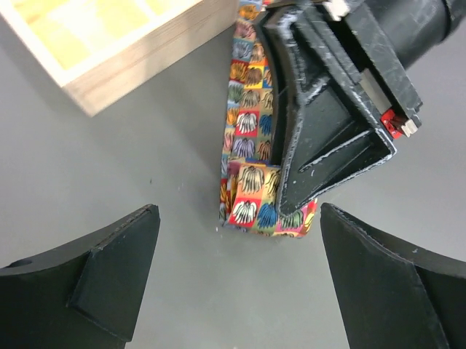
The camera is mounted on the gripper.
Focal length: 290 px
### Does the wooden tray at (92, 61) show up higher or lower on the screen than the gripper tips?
Higher

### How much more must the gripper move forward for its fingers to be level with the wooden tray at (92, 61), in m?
Approx. 0.098 m

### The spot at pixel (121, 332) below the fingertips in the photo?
Yes

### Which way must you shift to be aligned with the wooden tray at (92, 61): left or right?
Left

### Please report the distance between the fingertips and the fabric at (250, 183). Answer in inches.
Approx. 1.7 in

